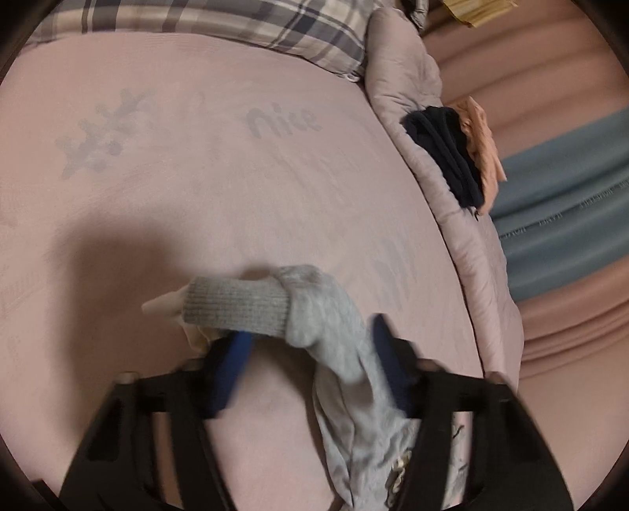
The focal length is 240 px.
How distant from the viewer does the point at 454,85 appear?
0.838 m

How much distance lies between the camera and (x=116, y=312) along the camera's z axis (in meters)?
0.101

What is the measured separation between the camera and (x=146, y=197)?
0.424 ft

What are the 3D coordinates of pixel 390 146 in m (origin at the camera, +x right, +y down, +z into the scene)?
(0.162, -0.237, 0.461)

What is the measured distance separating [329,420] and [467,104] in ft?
2.038

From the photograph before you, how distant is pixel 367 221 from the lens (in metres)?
0.300

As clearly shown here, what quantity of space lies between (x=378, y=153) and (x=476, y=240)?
318mm

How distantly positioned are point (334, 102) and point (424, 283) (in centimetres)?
34.6

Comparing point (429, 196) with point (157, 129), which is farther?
point (429, 196)

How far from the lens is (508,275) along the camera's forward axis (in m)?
1.030

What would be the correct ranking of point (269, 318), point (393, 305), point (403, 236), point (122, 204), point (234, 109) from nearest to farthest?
point (269, 318) → point (122, 204) → point (234, 109) → point (393, 305) → point (403, 236)

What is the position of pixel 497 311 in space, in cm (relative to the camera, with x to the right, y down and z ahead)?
(48.5, 14.4, 49.7)

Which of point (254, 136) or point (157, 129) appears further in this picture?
point (254, 136)

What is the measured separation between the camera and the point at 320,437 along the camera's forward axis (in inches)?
6.35

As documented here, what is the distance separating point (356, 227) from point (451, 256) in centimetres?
36.7

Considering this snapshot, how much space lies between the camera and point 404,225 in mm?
375

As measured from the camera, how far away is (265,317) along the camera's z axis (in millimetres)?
89

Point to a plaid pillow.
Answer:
(235,23)
